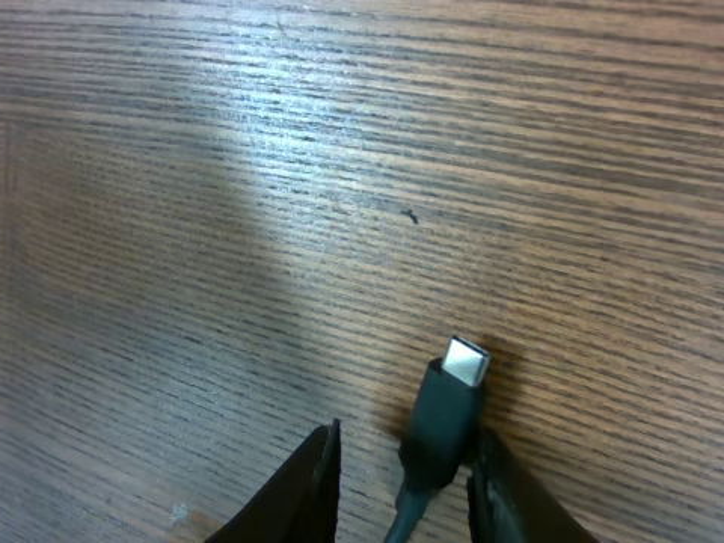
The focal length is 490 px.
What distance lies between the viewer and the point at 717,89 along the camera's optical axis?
7.5 centimetres

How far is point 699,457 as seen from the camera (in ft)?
0.269

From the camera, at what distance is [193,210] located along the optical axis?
119mm

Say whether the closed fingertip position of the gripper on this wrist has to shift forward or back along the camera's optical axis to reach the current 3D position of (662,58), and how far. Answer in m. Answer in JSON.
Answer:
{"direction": "back", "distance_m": 0.017}

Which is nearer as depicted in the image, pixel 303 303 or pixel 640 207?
pixel 640 207

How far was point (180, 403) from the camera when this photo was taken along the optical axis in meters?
0.128

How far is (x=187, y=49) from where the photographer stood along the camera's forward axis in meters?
0.114

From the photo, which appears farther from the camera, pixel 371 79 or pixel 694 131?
pixel 371 79

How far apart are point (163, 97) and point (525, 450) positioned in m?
0.112

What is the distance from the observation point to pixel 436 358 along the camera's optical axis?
0.325 ft

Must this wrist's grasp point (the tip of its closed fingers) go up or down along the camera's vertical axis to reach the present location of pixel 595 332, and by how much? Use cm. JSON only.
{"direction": "up", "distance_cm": 2.3}

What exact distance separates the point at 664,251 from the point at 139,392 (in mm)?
127

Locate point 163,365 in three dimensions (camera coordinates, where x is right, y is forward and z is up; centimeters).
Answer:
(-5.0, 12.8, -2.4)

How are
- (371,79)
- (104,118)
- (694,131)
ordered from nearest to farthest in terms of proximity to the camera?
(694,131)
(371,79)
(104,118)

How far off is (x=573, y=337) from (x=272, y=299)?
6.5 centimetres

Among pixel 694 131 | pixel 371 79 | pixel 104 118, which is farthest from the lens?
pixel 104 118

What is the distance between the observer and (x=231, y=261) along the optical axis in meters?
0.116

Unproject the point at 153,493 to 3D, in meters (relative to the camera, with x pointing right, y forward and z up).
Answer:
(-0.055, 0.135, -0.059)

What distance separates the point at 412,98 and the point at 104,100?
0.080m

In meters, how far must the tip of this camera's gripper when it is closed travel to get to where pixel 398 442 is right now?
0.011

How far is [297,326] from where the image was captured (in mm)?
111

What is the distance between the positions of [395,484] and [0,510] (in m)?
0.134

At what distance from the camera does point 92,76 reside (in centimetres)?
12.6

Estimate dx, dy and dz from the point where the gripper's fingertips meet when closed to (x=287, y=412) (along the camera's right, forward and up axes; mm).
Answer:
(-25, 21, 2)

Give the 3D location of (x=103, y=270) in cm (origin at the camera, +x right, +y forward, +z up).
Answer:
(-6.6, 13.2, 0.0)

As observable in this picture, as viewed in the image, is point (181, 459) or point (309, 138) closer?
point (309, 138)

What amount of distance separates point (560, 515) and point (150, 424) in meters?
0.109
